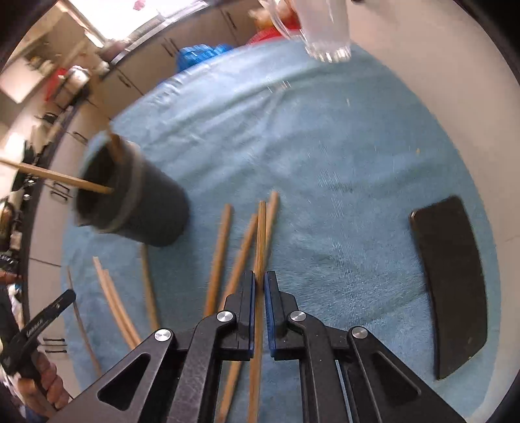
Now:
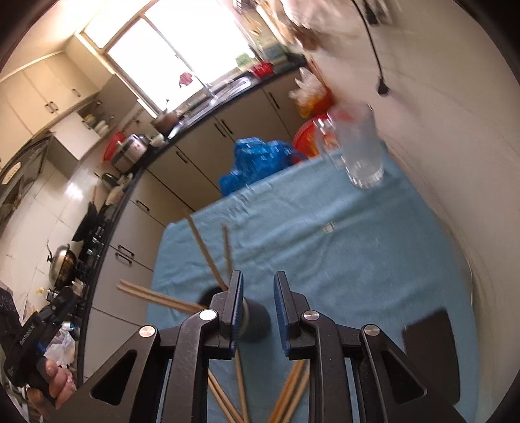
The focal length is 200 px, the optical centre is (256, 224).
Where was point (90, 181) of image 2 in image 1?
[31, 124]
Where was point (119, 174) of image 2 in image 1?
[59, 110]
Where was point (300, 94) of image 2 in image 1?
[261, 12]
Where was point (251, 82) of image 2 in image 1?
[207, 3]
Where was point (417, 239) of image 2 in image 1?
[402, 110]
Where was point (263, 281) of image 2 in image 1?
[184, 157]
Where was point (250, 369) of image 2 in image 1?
[163, 292]
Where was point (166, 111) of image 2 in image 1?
[113, 39]
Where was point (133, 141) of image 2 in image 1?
[75, 72]
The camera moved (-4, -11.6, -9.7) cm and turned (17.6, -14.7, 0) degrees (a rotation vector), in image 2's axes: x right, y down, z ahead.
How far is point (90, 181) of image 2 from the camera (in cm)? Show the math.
In image 1: (31, 124)
Lens distortion: too large to triangulate
Estimated depth: about 135.8 cm
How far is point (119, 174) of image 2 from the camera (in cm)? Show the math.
In image 1: (59, 110)
Lens distortion: too large to triangulate
Estimated depth: about 157.1 cm
